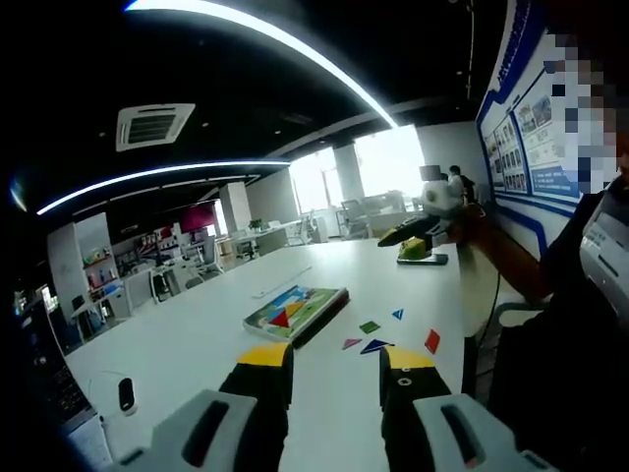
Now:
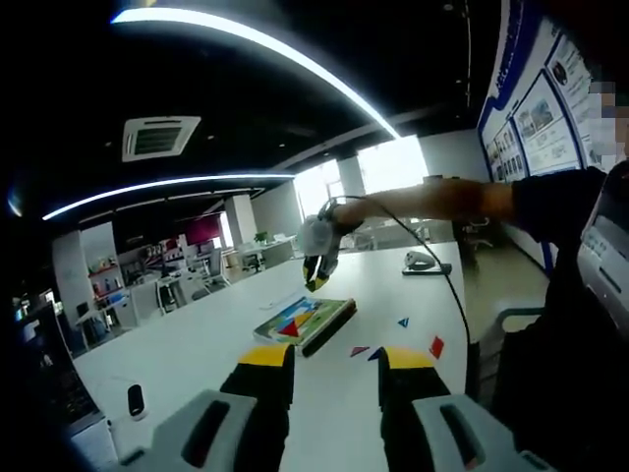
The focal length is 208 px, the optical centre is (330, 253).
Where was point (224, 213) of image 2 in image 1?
[219, 201]
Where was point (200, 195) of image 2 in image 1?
[195, 182]
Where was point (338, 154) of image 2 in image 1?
[334, 142]
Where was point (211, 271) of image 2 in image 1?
[205, 259]
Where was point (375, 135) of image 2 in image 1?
[373, 123]
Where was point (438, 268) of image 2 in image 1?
[434, 259]
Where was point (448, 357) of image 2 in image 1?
[444, 351]
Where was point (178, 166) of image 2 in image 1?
[172, 154]
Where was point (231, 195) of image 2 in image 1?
[226, 182]
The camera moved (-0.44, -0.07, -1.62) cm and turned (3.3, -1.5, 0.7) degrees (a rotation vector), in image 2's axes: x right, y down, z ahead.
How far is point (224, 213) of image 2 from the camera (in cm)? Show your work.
Match in image 1: (219, 201)
Lens distortion: too large to triangulate
Estimated depth ~ 528.5 cm
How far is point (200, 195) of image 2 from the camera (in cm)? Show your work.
Match in image 1: (195, 182)
Lens distortion: too large to triangulate
Estimated depth ~ 443.0 cm
